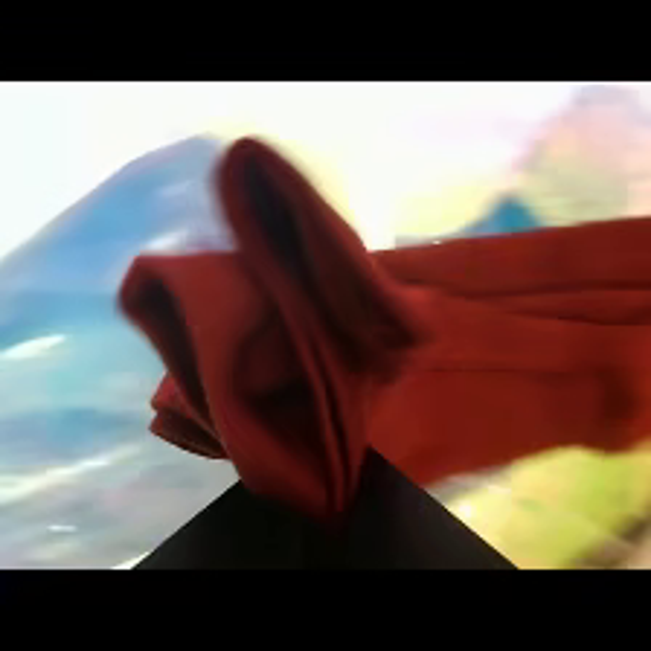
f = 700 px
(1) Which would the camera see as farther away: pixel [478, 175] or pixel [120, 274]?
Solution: pixel [478, 175]
